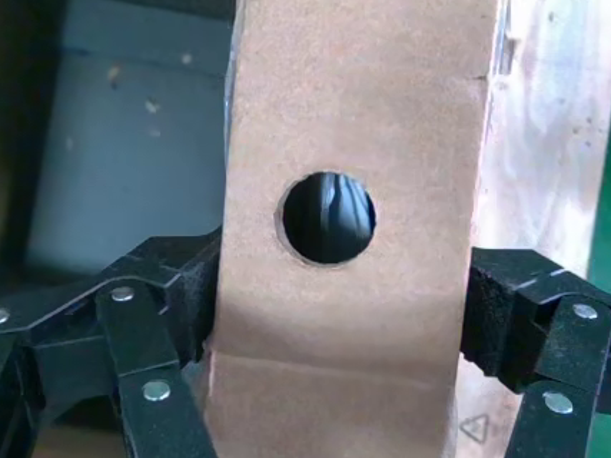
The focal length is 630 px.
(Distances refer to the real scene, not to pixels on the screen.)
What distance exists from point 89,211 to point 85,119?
6.8 cm

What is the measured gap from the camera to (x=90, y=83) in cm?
45.3

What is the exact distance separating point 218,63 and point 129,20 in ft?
0.233

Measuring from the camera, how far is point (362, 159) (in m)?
0.120

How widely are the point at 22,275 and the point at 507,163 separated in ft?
1.197

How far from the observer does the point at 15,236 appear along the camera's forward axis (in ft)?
1.533

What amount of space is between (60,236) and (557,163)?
37.7cm

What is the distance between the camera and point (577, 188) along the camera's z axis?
477 mm

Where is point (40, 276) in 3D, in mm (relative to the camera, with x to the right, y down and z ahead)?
(-195, 35, 456)

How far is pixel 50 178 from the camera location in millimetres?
459

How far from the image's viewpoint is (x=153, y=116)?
1.508ft

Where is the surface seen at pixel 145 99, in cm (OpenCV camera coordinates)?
(-12.0, -9.7, 45.7)

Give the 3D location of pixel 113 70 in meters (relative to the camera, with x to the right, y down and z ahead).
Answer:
(-0.142, -0.117, 0.453)

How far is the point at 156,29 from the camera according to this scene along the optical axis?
0.446 m

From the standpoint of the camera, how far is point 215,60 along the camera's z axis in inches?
17.84

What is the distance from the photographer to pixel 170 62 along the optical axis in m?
0.451
